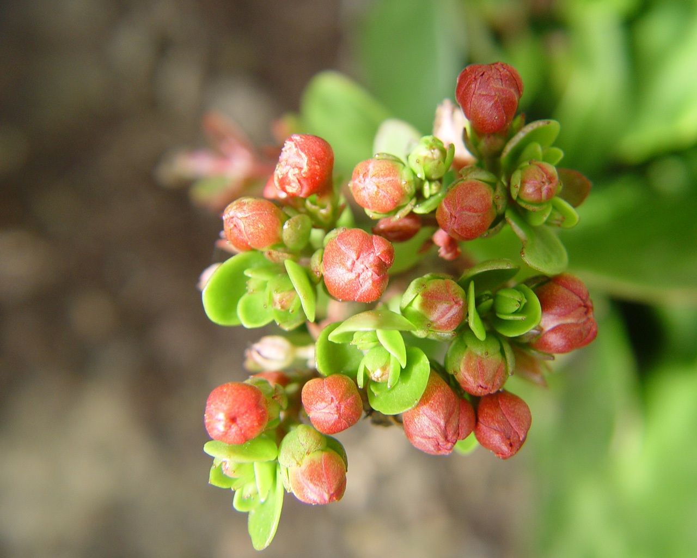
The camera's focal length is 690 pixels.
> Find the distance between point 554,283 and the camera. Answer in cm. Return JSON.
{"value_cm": 4.9}
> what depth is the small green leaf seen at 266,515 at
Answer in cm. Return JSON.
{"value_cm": 4.9}
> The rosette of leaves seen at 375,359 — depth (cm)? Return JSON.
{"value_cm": 4.6}
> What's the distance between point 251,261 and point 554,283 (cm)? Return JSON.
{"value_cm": 2.2}
